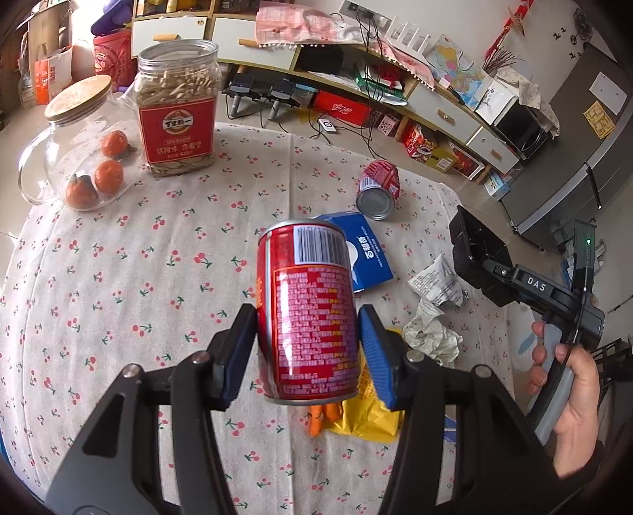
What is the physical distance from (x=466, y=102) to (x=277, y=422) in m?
1.592

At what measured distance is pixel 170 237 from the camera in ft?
0.720

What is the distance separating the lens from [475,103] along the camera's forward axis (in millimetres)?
973

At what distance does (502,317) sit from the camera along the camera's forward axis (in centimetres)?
33.7

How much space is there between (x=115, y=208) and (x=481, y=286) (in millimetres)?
425

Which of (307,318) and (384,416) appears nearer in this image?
(307,318)

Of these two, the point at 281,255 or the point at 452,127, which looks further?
the point at 452,127

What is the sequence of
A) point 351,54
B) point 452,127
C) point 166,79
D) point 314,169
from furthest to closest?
1. point 452,127
2. point 351,54
3. point 314,169
4. point 166,79

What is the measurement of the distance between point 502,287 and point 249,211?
0.302 m

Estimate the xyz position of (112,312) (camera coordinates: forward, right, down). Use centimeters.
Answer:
(16.5, -17.7, 5.8)

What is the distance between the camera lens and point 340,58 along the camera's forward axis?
863 mm

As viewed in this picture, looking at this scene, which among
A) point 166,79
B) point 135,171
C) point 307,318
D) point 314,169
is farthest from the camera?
point 314,169

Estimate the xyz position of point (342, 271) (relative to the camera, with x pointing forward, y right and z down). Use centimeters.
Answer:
(11.2, 1.7, 1.0)

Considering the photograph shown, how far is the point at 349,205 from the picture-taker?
326mm

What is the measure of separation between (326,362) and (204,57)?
259 millimetres

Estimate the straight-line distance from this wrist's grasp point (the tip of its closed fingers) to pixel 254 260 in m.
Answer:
0.121

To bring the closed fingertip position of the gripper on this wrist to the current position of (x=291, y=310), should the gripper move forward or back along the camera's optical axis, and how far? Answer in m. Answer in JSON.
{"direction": "back", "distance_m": 0.032}

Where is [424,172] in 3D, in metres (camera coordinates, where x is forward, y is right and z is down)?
(1.116, 0.614, -0.394)

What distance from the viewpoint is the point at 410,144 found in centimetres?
114.6

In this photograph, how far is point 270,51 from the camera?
0.748m

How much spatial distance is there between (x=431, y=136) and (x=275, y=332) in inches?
55.17

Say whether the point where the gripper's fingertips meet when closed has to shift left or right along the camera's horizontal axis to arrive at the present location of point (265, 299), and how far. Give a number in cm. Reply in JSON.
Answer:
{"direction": "left", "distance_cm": 1.8}

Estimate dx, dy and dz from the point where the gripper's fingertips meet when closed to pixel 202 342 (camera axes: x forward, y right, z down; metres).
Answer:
(0.054, -0.089, 0.046)

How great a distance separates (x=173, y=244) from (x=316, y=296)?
182 mm

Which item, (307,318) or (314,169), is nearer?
(307,318)

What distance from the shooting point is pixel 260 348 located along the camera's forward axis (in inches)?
4.06

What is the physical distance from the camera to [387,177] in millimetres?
331
